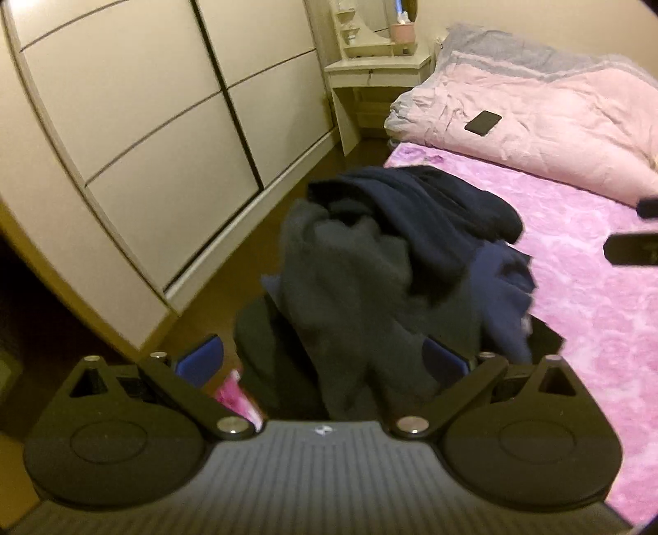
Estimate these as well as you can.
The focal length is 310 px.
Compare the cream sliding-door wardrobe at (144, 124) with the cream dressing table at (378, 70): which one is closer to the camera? The cream sliding-door wardrobe is in front.
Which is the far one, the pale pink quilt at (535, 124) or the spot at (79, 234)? The spot at (79, 234) is more distant.
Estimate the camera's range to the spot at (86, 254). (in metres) 1.016 m or so.
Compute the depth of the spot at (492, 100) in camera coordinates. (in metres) Maybe 0.978 m.
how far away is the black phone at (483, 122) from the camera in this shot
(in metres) Around 0.893 m.
